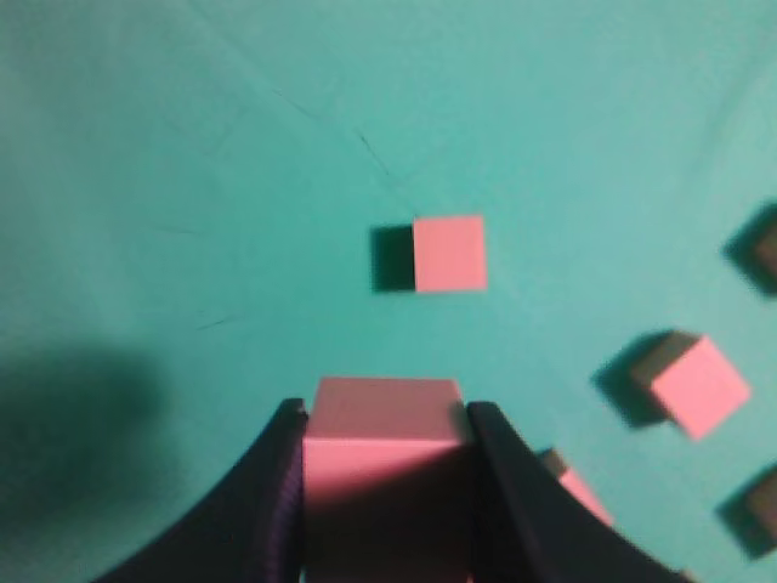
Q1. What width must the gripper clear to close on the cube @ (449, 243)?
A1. around 3.0 centimeters

